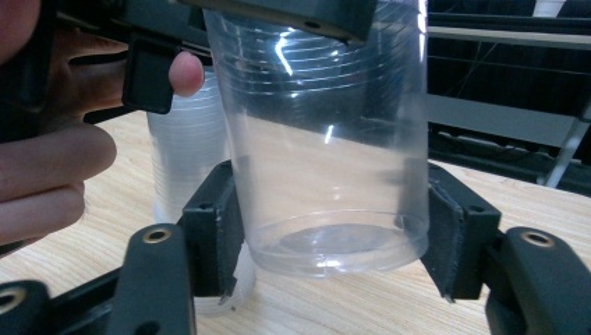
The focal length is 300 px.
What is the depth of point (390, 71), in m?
0.070
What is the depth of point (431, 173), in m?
0.093
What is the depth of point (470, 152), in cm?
185.3
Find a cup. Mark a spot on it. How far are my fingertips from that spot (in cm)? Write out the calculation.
Where the fingertips would meet: pixel (318, 190), depth ≈ 11.2 cm
Cup: pixel (322, 97), depth ≈ 6.9 cm
Forward = object depth − fingertip depth = 6.9 − 11.2 = -4.3 cm
Right of the fingertips ≈ -0.3 cm
Down from the fingertips ≈ -2.4 cm
Straight-line distance = √(forward² + right² + down²) = √((-4.3)² + (-0.3)² + (-2.4)²) = 4.9 cm
